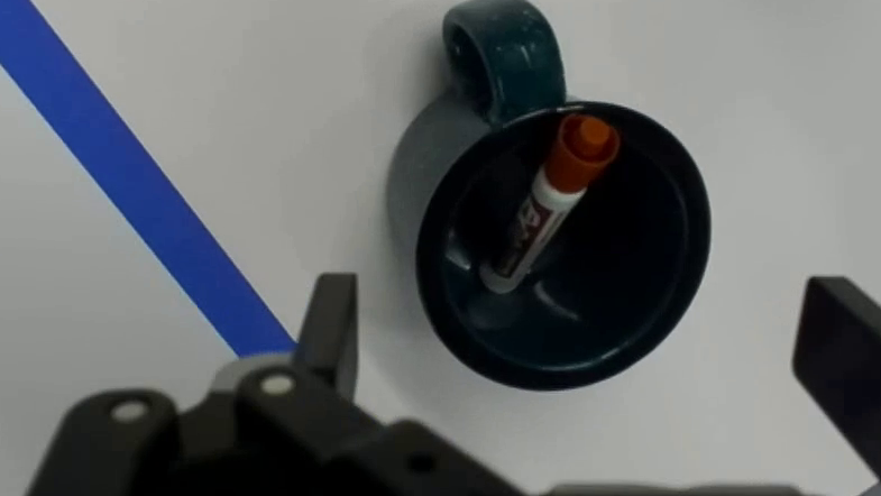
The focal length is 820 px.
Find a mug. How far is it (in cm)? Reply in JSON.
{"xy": [550, 336], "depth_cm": 30.9}
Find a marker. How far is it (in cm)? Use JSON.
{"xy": [585, 148], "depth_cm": 24.8}
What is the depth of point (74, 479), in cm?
9.4
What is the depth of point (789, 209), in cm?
38.8
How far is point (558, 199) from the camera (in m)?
0.271
